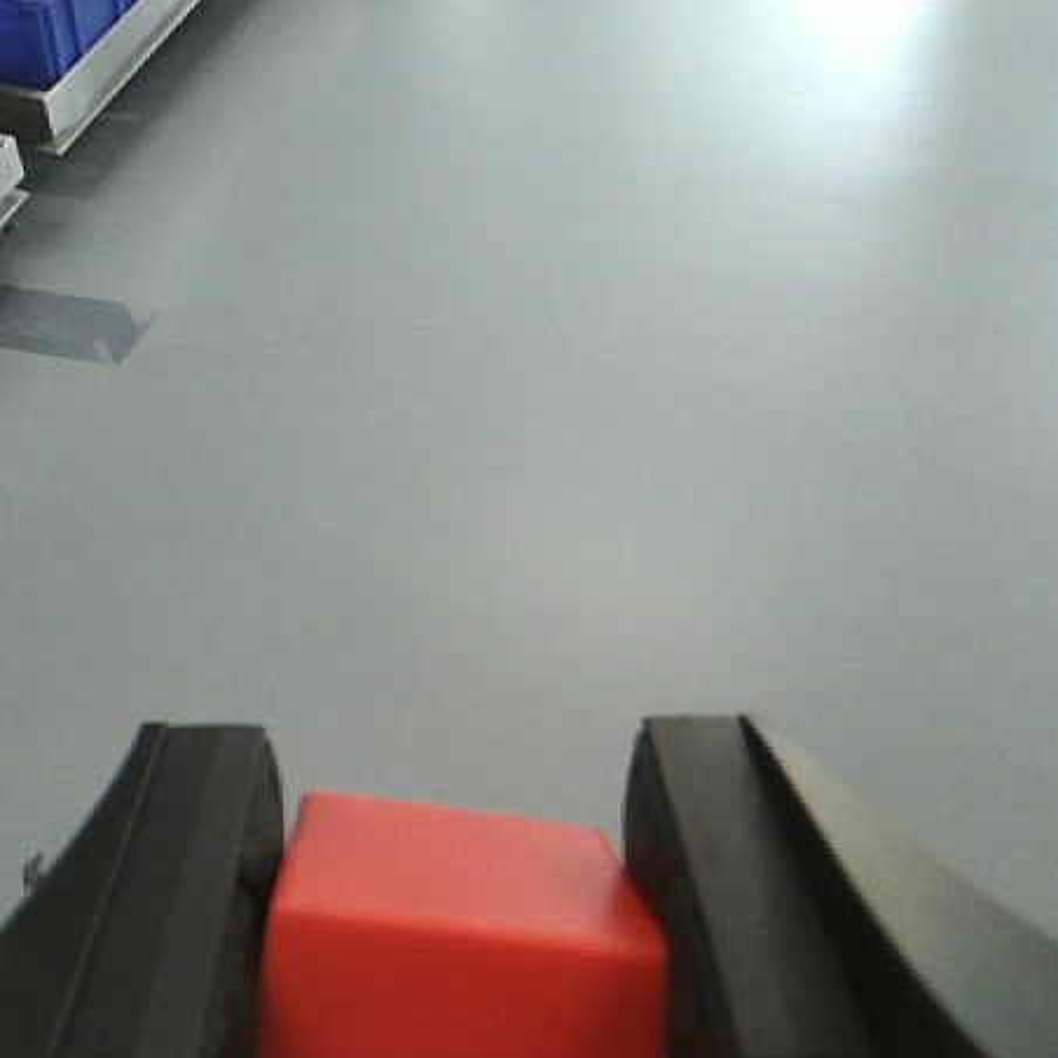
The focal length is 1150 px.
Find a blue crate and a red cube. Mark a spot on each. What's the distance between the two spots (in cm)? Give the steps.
Blue crate: pixel (19, 19), depth ~ 181.8 cm
Red cube: pixel (445, 944), depth ~ 10.0 cm
Gap in the image plane ~ 100.8 cm
Depth gap = 181.8 - 10.0 = 171.8 cm
Total distance = sqrt(gap in the image plane**2 + depth gap**2) = sqrt(100.8**2 + 171.8**2) = 199.2 cm
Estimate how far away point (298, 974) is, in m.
0.101
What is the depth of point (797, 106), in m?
1.996
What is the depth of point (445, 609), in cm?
136.7
